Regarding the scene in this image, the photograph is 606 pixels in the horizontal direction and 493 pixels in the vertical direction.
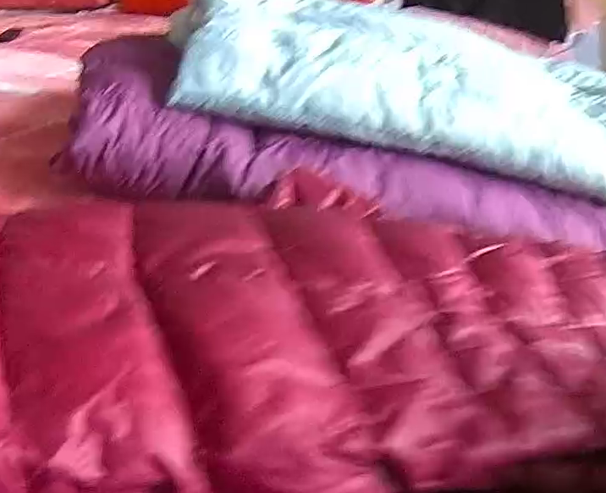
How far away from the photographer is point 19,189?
0.410 m

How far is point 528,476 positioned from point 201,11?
1.256ft

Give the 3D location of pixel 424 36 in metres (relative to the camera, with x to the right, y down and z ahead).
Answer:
(0.089, -0.167, 0.468)

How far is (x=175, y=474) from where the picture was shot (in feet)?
0.522

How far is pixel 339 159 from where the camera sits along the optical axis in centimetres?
41.4

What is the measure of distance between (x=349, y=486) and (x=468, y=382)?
0.202 ft

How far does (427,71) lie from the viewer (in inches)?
16.90

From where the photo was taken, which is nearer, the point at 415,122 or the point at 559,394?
the point at 559,394

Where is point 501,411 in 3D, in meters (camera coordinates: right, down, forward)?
(0.068, 0.055, 0.204)

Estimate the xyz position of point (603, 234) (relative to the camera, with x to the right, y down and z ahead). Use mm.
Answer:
(235, -18, 461)

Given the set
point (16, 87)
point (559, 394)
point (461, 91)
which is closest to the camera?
point (559, 394)

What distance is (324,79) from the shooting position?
401mm

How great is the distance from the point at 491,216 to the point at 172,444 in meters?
0.325

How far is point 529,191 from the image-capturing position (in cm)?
44.9

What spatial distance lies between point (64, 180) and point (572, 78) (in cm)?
46.8

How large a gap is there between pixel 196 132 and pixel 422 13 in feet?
3.281

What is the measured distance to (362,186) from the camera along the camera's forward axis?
412 mm

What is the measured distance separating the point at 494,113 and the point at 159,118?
226mm

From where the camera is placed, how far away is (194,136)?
1.275 feet

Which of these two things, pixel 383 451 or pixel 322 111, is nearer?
pixel 383 451

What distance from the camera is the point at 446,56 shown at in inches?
17.72

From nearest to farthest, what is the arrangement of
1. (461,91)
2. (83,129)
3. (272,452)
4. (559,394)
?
(272,452) < (559,394) < (83,129) < (461,91)
